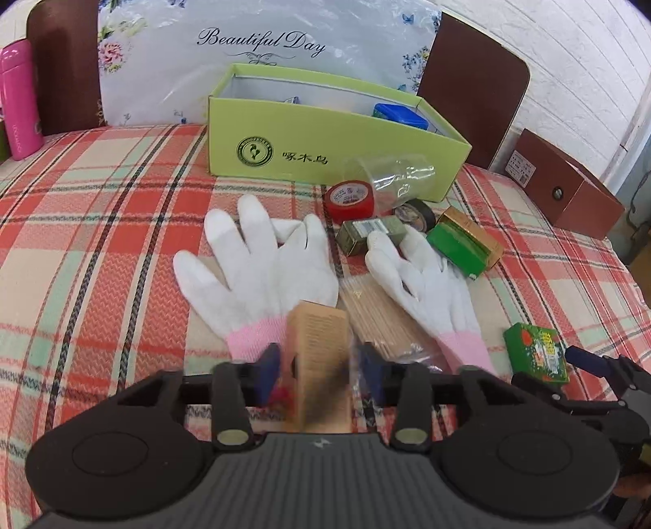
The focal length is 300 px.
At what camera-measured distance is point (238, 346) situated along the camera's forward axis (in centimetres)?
18.2

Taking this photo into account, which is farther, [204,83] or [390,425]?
[204,83]

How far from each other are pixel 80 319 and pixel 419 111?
0.470 m

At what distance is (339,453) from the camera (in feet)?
0.183

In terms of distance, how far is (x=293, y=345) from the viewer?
0.138 meters

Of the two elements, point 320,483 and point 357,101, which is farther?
point 357,101

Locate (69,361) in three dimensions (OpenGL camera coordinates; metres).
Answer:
(-0.165, -0.057, -0.141)

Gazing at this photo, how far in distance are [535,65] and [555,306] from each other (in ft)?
1.471

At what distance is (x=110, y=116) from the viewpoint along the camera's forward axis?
13.13 inches

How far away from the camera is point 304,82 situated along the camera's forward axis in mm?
349

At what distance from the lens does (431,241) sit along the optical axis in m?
0.260

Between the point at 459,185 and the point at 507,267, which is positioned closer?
the point at 507,267

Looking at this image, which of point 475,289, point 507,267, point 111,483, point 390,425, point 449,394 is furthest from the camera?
point 507,267

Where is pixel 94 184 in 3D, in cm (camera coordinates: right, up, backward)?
(-24.2, 9.6, -24.4)

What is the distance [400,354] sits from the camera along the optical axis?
0.184 meters

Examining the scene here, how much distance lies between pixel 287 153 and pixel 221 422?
26.4 centimetres

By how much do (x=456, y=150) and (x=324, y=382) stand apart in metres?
0.283

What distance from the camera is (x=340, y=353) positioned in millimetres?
139

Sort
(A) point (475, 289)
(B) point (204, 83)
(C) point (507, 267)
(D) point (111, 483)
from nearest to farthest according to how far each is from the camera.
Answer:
(D) point (111, 483), (A) point (475, 289), (C) point (507, 267), (B) point (204, 83)

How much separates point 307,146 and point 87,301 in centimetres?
23.7

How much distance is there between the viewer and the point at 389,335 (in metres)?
0.192

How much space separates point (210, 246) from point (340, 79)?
29.7 cm

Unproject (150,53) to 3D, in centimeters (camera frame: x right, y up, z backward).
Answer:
(-23.3, 30.2, -27.9)
